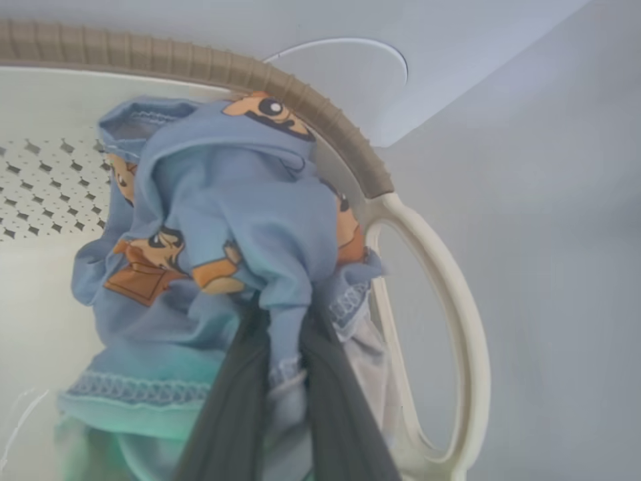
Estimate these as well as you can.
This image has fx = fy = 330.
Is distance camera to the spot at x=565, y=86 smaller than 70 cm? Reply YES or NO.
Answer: YES.
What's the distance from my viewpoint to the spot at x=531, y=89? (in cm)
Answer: 45.7
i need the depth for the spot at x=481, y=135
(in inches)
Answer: 15.3
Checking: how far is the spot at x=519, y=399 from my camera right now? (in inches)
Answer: 12.3
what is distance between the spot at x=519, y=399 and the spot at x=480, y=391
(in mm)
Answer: 259
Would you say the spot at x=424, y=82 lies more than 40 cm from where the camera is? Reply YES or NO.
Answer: NO.
